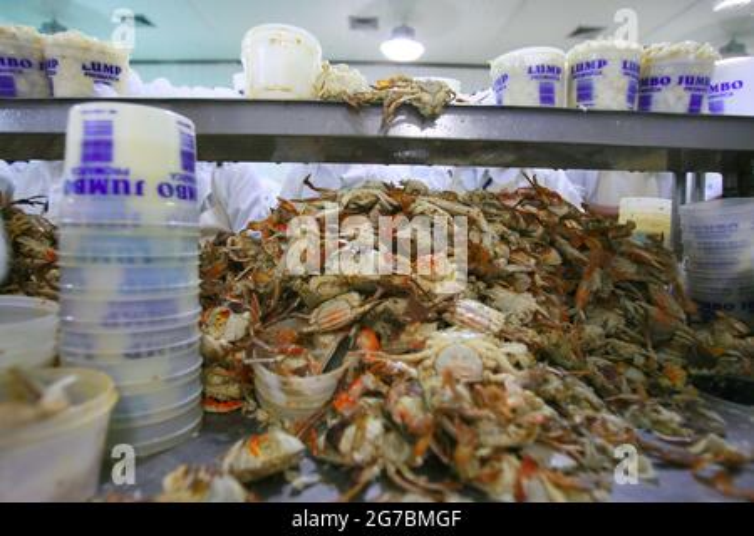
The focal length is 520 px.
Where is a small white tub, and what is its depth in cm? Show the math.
Position in the image: (84, 66)
Edges: (46, 56), (128, 76)
Size in pixels = √((128 - 46)² + (76 - 56)²) = 84 px
Real size ≈ 10.1 cm
Distance = focal length × real size / size in pixels = 520 × 10.1 / 84 = 62.5 cm
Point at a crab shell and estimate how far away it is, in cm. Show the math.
Position in the image: (262, 456)
Edges: (223, 468), (302, 444)
Size in pixels = √((302 - 223)² + (468 - 444)²) = 83 px
Real size ≈ 7.1 cm
Distance = focal length × real size / size in pixels = 520 × 7.1 / 83 = 44.5 cm
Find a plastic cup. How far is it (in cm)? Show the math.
Position in the image: (126, 247)
Edges: (59, 247), (198, 247)
Size in pixels = 198 - 59 = 139 px
Real size ≈ 12.5 cm
Distance = focal length × real size / size in pixels = 520 × 12.5 / 139 = 46.8 cm
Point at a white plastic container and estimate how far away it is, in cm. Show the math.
Position in the image: (129, 166)
Edges: (66, 151), (195, 183)
Size in pixels = √((195 - 66)² + (183 - 151)²) = 133 px
Real size ≈ 11.7 cm
Distance = focal length × real size / size in pixels = 520 × 11.7 / 133 = 45.7 cm
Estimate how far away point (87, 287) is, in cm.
46.9
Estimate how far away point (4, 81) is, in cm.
61.5
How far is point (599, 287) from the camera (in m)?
0.705
